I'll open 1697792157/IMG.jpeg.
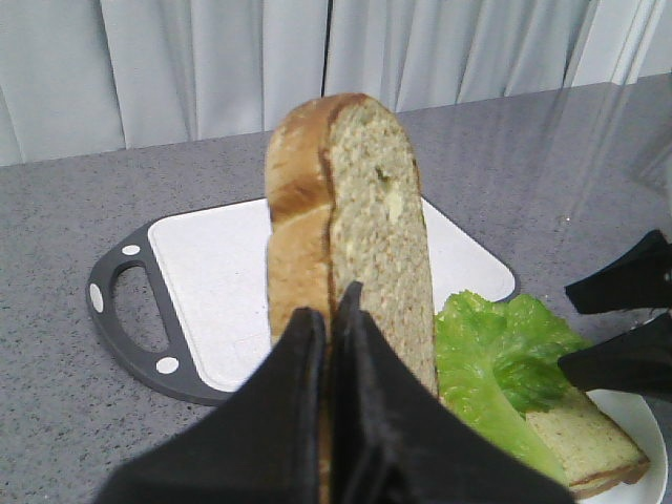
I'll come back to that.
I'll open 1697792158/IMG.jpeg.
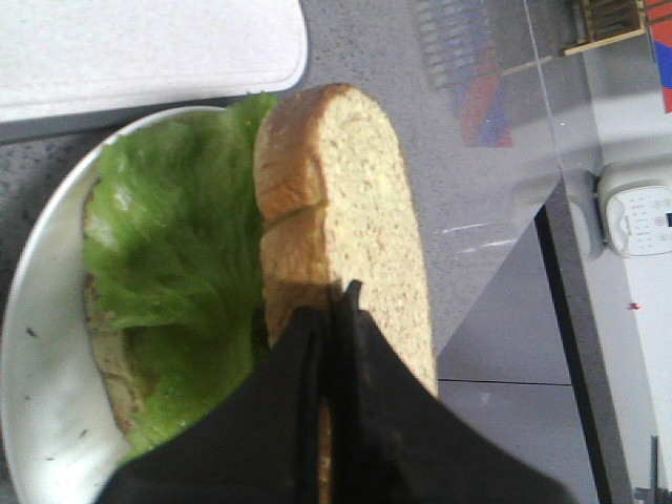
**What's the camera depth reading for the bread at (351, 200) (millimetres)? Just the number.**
145

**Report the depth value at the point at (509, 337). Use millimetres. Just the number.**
1023

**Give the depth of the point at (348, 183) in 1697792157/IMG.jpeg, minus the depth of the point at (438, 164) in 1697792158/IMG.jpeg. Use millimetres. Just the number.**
-303

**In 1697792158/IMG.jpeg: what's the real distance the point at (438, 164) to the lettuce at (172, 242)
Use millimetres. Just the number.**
318

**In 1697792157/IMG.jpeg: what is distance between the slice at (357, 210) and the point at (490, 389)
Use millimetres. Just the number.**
235

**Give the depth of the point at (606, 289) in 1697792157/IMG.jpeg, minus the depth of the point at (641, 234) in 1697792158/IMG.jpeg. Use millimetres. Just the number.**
-743

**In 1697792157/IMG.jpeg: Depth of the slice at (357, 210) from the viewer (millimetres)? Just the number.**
142

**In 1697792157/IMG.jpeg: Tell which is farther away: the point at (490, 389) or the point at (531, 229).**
point at (531, 229)

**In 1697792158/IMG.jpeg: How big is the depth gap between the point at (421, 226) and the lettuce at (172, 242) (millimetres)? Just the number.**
234

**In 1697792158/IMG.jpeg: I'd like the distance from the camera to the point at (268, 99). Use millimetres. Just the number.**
183

